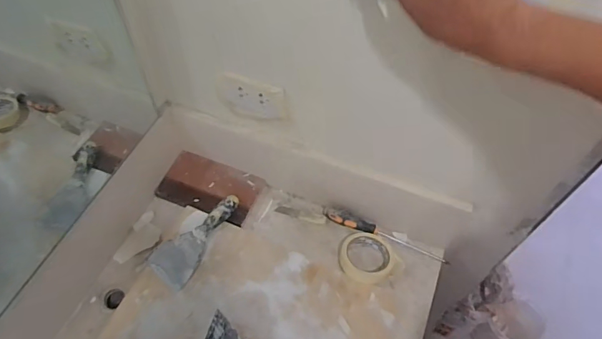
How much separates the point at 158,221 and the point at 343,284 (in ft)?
1.259

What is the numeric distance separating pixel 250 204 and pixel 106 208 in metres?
0.272

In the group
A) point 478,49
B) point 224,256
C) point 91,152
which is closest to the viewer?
point 478,49

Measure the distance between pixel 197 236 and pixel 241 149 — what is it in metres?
0.192

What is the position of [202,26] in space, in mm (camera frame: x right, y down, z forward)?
(-154, -221, 673)

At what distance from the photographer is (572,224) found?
159.8 centimetres

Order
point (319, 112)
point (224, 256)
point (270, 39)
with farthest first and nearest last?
point (224, 256) → point (319, 112) → point (270, 39)

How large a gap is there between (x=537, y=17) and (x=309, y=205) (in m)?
0.579

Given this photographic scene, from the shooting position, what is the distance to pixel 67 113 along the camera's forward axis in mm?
994

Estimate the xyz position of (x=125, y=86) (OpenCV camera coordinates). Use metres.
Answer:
(-0.358, -0.169, 0.877)

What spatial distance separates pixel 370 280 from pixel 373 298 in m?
0.033

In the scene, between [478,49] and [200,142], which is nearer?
[478,49]

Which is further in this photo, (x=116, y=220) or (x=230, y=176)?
(x=230, y=176)

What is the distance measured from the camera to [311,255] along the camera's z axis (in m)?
0.829

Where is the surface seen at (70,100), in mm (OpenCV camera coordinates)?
(-530, -158, 987)

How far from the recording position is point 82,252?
727mm

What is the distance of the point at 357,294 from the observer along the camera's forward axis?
2.557 ft

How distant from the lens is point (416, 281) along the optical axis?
0.819 metres

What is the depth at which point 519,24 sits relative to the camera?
1.291ft

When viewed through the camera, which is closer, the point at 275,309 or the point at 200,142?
the point at 275,309

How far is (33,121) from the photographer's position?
975 mm

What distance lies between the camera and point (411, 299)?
79.4 centimetres

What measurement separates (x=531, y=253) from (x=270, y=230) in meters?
1.280
